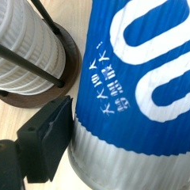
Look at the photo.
The estimated depth of the cup near (150, 79) from the camera is 5.2 cm.
The estimated depth of the spot at pixel (4, 16) from the camera is 11.0 cm.
The estimated depth of the spot at pixel (125, 166) from the camera is 6.0 cm.
The estimated depth of the spot at pixel (70, 178) from the camera is 19.0 cm.
The estimated depth of the spot at pixel (60, 122) from the camera is 8.1 cm.
The estimated depth of the spot at pixel (42, 46) from the camera is 15.2 cm.
In camera coordinates, the spot at pixel (25, 130) has a depth of 6.5 cm.
Along the camera's viewing axis, the spot at pixel (59, 122) is 7.9 cm out.
